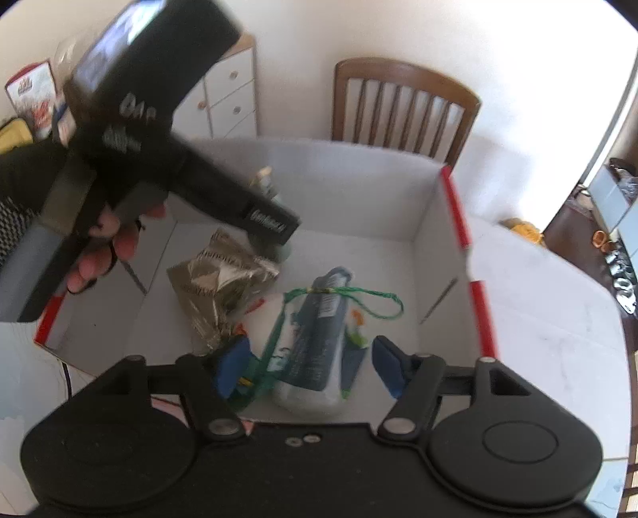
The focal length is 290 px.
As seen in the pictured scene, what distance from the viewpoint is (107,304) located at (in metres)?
0.199

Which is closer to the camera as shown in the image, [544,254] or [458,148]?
[544,254]

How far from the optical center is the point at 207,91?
70.9 cm

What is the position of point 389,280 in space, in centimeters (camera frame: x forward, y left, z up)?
(28.8, -7.6, -0.9)

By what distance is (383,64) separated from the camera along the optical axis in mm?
703

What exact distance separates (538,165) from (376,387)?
108.1 cm

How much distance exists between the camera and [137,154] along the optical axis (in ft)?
0.305

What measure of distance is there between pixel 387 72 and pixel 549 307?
780 mm

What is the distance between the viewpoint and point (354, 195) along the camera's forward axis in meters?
0.274

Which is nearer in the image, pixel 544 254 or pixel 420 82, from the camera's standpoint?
pixel 544 254

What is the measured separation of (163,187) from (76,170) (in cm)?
4.1

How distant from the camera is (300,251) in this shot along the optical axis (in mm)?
302

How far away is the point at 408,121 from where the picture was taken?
84.4cm

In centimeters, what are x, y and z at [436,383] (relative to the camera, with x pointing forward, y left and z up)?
(7.3, -3.4, -3.1)

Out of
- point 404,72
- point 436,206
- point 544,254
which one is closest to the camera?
point 436,206

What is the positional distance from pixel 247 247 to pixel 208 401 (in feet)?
0.770

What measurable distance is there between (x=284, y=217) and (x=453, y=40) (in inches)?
36.26

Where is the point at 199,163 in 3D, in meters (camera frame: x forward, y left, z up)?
(0.115, 0.048, 0.046)

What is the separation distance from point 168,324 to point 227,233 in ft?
0.341

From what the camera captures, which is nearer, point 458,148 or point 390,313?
point 390,313

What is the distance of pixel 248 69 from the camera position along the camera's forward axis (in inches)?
33.58

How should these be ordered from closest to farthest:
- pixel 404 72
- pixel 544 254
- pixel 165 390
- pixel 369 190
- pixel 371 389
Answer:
1. pixel 165 390
2. pixel 371 389
3. pixel 369 190
4. pixel 544 254
5. pixel 404 72

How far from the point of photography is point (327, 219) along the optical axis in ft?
0.992
